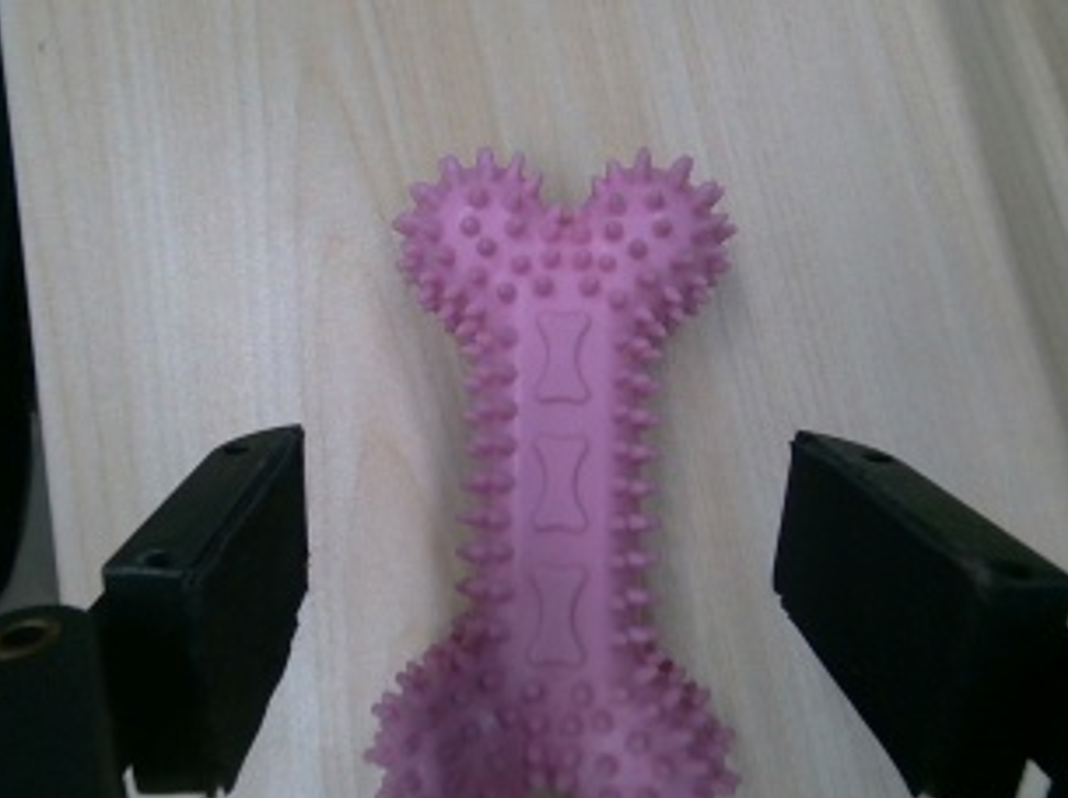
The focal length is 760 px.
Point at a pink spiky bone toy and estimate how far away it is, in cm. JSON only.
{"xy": [544, 701], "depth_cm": 11.7}
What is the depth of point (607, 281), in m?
0.127
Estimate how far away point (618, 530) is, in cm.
12.0
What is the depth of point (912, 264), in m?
0.150
